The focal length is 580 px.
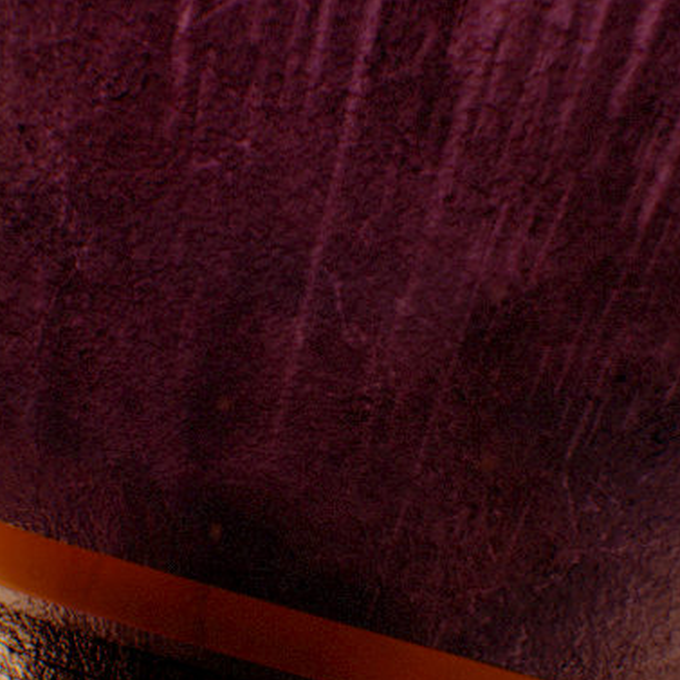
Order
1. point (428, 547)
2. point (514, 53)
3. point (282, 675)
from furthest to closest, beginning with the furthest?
point (282, 675)
point (428, 547)
point (514, 53)

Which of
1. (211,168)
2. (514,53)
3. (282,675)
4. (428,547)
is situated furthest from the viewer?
(282,675)

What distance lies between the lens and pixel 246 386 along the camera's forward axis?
2014 mm

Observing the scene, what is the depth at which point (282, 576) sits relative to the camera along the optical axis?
2.14 m

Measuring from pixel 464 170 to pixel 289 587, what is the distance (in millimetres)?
1601

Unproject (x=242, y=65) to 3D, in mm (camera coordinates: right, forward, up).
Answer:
(-285, 1833, 782)

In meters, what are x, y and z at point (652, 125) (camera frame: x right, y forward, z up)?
(0.87, 1.73, 0.58)

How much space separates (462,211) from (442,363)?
47cm

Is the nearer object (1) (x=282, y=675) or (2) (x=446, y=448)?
(2) (x=446, y=448)

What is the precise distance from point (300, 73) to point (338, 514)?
1.43m

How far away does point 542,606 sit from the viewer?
6.69 ft

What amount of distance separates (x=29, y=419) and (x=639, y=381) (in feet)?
7.07

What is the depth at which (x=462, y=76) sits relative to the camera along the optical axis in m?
1.77

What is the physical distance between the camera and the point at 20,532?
7.39 ft

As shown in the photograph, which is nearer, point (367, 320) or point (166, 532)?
point (367, 320)

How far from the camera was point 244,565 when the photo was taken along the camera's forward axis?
2.15 m

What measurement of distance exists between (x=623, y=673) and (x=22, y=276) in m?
2.66

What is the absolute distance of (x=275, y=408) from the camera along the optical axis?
2016 mm

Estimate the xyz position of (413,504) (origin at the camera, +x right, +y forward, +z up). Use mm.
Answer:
(268, 2022, -599)

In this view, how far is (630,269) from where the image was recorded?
1.80 meters

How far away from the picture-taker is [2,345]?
2118 millimetres

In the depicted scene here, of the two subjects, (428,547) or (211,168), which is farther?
(428,547)

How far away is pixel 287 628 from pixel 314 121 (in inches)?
72.3
